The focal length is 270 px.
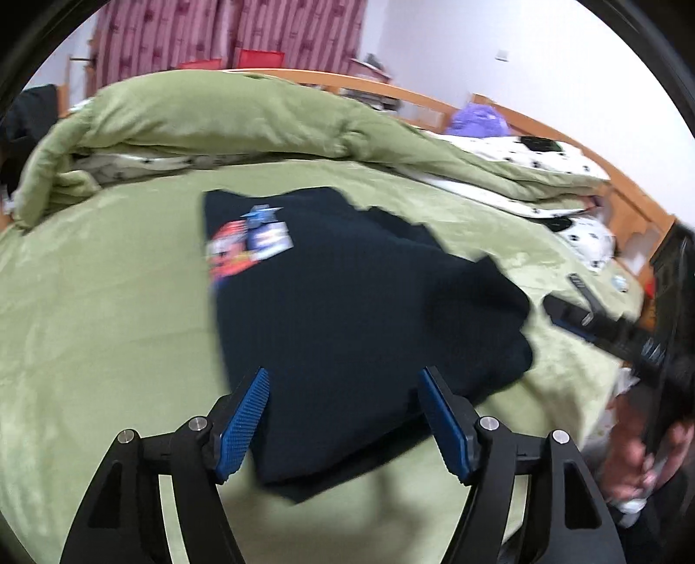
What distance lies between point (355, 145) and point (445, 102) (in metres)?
1.287

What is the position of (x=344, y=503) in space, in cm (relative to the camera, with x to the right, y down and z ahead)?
(0.1, 13.9, 14.6)

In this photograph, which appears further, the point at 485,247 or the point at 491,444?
the point at 485,247

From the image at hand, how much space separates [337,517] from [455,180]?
2.484 ft

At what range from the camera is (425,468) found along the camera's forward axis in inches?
6.76

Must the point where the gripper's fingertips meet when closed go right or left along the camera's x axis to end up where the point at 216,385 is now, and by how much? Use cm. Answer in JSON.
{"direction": "left", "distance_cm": 10.2}

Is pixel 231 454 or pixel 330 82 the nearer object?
pixel 231 454

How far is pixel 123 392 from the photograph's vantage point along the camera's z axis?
16.1 cm

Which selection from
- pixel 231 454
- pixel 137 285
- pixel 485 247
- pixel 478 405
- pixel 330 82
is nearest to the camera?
pixel 231 454

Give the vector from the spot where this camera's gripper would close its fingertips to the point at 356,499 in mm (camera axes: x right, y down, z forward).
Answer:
(10, 102, 19)

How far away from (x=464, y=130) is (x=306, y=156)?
0.913m

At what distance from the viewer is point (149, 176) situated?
45.5 centimetres

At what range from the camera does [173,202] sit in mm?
382

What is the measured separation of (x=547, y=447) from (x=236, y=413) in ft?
0.353

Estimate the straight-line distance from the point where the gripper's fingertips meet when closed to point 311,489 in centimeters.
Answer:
9.8

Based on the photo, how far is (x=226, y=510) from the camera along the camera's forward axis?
126 mm

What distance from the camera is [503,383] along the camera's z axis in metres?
0.224

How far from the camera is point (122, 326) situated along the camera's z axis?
0.669 ft

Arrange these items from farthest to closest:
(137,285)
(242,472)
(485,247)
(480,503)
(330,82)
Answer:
(330,82) → (485,247) → (137,285) → (242,472) → (480,503)

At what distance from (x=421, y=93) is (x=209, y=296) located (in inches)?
81.63

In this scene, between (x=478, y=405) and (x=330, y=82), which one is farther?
(x=330, y=82)

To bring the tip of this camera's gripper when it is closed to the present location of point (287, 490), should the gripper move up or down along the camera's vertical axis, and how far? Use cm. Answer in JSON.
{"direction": "down", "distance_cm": 9.3}

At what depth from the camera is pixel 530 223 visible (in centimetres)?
66.0

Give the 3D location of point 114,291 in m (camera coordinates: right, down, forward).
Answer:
(-0.270, -0.013, 0.230)

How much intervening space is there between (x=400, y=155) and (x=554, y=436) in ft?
2.269

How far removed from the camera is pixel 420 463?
0.571 ft

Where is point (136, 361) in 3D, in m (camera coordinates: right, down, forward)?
(-0.187, 0.054, 0.185)
